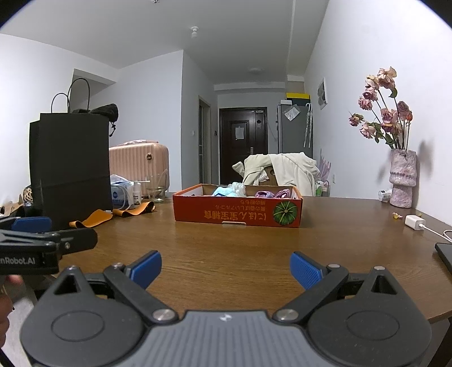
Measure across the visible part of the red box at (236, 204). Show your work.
Real size: about 32.2 cm
Edge pixels: (173, 203), (301, 207)
Size in the image = sqrt((301 - 173)^2 + (207 - 203)^2) = 128 px
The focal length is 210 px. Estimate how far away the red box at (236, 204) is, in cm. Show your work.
Distance = focal length * real size / size in the image = 210 * 32.2 / 128 = 52.8 cm
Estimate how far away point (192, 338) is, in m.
0.05
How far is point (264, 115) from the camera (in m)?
4.65
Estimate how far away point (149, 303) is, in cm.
6.1
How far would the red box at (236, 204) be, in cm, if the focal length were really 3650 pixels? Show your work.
Distance = focal length * real size / size in the image = 3650 * 32.2 / 128 = 918.2 cm
